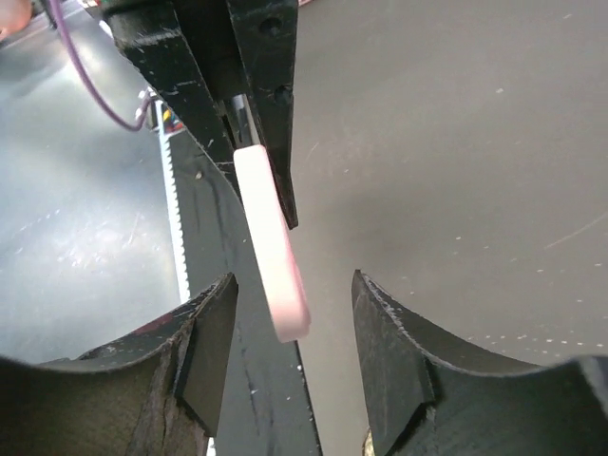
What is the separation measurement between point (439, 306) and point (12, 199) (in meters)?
0.627

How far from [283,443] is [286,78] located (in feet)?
1.191

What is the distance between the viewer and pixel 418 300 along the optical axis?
37.6 centimetres

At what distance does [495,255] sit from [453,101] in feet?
0.575

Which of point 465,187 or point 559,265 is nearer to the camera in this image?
point 559,265

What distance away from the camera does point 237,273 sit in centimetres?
43.5

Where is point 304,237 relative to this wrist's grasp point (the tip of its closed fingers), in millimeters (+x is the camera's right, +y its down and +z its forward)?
(4, -13, 277)

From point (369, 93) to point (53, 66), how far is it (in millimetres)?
533

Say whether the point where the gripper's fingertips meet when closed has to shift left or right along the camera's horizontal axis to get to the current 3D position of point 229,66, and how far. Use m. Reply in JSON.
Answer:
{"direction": "left", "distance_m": 0.029}

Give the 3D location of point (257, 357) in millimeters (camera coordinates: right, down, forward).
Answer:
(-50, 138, 406)

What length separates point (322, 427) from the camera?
0.375 metres

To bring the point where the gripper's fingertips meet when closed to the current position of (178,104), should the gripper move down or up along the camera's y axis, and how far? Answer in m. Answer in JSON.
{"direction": "up", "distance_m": 0.068}

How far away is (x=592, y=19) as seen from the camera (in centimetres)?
38.7

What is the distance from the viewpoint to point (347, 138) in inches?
17.20

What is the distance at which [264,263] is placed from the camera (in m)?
0.126

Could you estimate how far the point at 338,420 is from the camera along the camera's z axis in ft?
1.222

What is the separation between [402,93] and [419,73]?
3.1cm

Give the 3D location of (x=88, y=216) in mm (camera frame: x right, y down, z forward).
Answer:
(-300, -21, 516)

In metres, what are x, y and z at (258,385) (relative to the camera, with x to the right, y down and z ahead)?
(-0.048, 0.166, 0.399)

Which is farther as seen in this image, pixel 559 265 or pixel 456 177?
pixel 456 177

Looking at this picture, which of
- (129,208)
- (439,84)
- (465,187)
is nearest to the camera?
(465,187)

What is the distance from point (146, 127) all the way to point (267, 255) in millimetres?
475

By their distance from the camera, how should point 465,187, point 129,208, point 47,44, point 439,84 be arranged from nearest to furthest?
point 465,187 → point 439,84 → point 129,208 → point 47,44

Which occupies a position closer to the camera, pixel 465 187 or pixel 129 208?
pixel 465 187

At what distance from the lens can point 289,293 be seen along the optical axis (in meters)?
0.126

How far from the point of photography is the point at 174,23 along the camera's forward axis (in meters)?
0.113

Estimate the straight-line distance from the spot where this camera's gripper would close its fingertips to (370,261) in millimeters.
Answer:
261
